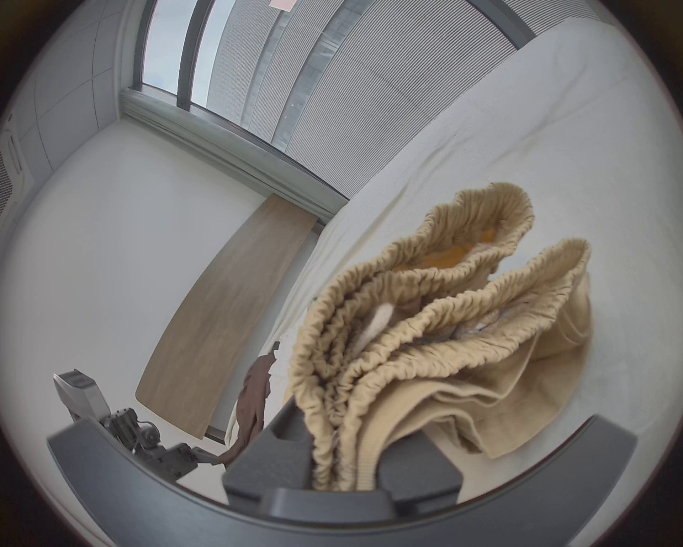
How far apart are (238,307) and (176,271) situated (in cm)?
42.8

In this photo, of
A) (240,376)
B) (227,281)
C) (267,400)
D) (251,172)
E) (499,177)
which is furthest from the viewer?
(251,172)

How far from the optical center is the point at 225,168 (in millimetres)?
1104

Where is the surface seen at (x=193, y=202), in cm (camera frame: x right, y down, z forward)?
(-98.1, -47.9, 97.8)

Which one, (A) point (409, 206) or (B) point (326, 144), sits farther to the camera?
(B) point (326, 144)

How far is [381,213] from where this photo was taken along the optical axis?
0.453m

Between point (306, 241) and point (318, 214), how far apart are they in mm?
214

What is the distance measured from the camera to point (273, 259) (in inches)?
41.65

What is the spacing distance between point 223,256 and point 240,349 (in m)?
0.512

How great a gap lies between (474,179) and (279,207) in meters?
1.222

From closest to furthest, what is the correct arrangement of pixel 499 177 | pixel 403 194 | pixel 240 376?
pixel 499 177, pixel 403 194, pixel 240 376

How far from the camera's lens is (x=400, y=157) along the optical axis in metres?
0.665

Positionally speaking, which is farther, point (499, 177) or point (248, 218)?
point (248, 218)

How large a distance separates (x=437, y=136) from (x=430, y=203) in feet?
1.137

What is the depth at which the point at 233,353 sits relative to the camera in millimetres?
785

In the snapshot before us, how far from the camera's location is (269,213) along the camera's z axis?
3.800 ft

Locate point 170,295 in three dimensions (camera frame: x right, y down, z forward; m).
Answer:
(-0.901, 0.105, 0.762)

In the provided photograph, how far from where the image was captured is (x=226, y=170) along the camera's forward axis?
3.668 feet

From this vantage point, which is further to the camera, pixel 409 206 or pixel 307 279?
pixel 307 279

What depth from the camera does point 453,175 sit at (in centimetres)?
26.5

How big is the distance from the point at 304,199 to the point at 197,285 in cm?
84.4

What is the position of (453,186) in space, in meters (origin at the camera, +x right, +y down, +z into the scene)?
(0.181, -0.143, 0.254)

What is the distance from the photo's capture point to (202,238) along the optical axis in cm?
95.2
